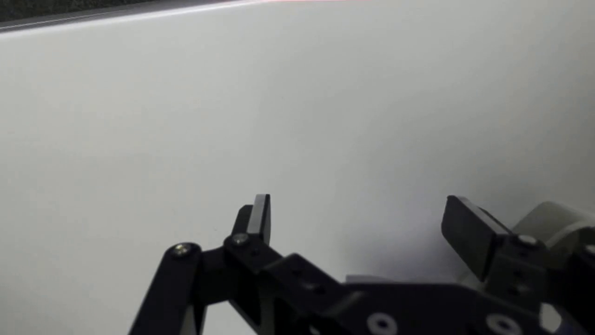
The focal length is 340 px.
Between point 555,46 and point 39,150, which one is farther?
point 39,150

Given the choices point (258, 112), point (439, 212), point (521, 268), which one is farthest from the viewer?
point (439, 212)

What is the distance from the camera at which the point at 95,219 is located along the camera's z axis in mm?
363

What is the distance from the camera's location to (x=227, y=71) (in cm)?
27.8

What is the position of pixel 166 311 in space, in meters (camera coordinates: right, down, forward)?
(-0.032, 0.035, 0.084)

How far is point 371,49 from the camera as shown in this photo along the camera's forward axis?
268 mm

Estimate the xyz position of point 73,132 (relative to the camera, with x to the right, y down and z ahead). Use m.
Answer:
(-0.203, -0.033, 0.309)

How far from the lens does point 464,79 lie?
0.918 feet

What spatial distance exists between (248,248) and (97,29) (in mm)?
244

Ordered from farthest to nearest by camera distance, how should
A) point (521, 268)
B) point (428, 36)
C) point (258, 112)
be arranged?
point (258, 112) → point (428, 36) → point (521, 268)

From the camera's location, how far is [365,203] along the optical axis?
1.139 ft

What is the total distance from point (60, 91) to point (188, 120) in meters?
0.107

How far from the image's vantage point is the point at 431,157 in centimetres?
31.8

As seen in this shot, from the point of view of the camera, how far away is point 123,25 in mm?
260

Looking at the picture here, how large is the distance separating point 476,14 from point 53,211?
0.432 metres

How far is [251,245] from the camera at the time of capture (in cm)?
11.3

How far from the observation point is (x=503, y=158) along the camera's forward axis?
31.9cm

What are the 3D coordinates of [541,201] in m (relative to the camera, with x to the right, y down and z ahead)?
(0.246, 0.033, 0.345)

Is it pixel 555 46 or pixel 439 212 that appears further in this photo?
pixel 439 212

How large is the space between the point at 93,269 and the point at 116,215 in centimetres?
9.9

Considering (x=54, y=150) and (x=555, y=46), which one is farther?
(x=54, y=150)

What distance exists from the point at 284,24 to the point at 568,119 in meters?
0.258

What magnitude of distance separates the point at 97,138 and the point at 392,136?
0.878ft
